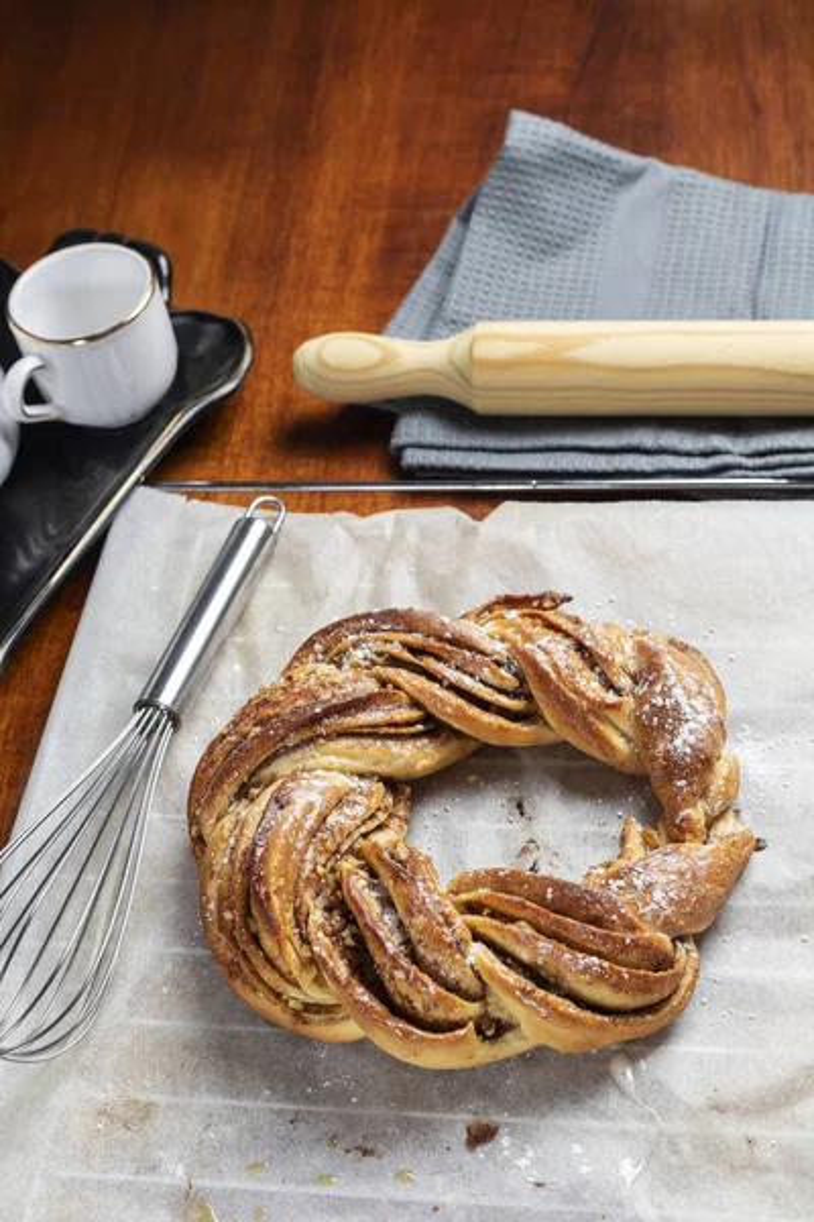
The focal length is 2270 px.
The physical width of the whisk handle seen at [214, 607] comes out to 0.8 inches.
Edge to edge, the braided bread wreath spans 8.4 inches.
Between the braided bread wreath and the whisk handle seen at [214, 607], the object deeper in the scene is the whisk handle.
